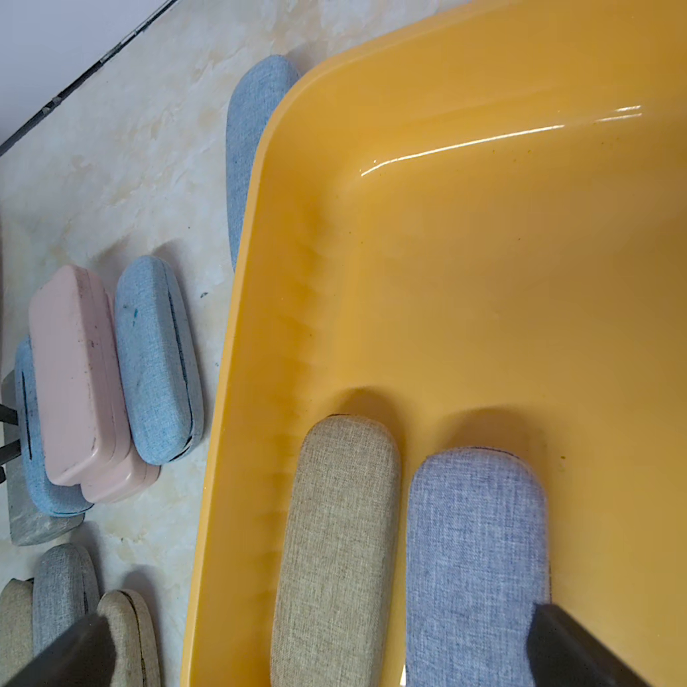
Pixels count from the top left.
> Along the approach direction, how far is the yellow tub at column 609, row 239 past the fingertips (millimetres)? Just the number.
163
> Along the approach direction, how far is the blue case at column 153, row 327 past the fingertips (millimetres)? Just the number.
263
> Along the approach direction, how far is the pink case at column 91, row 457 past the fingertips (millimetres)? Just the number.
204
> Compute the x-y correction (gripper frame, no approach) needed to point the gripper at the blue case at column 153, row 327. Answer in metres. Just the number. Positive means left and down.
[0.134, 0.027]
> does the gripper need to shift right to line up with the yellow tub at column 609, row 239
Yes.
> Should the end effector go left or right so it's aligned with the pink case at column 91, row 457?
left
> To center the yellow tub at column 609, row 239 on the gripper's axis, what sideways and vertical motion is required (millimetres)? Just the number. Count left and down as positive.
[-137, -51]
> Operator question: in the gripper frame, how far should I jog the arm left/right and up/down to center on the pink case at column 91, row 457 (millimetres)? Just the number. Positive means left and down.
[170, 99]
